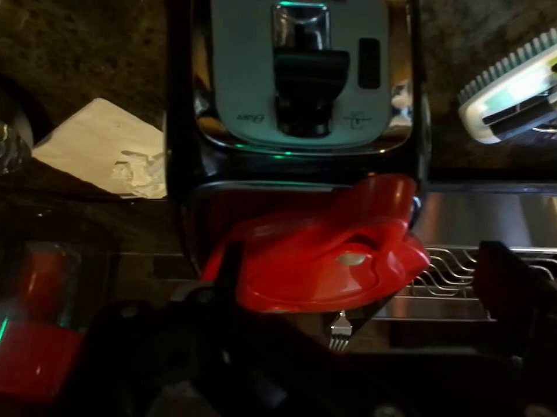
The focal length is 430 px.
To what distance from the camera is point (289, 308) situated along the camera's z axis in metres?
0.32

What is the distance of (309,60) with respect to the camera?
19.8 centimetres

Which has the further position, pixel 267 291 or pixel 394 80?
pixel 267 291

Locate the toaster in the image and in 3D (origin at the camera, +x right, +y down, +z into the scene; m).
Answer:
(304,76), at (0.012, -0.063, 0.202)

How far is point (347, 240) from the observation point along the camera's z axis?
8.36 inches

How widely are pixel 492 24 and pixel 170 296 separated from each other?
62.5 centimetres

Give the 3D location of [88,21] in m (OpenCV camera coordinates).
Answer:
(-0.151, -0.148, 0.338)

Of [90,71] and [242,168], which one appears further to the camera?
[90,71]

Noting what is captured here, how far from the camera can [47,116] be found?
17.31 inches

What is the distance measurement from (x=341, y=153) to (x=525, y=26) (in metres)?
0.24

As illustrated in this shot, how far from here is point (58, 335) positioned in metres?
0.61

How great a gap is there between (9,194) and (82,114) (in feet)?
0.79

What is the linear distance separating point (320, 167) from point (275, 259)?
0.06 meters

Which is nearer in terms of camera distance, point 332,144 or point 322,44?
point 332,144

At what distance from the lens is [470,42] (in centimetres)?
35.4

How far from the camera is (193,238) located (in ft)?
0.84

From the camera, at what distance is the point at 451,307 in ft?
2.58

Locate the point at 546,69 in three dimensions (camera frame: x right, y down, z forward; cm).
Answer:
(21.6, -11.2, 34.3)
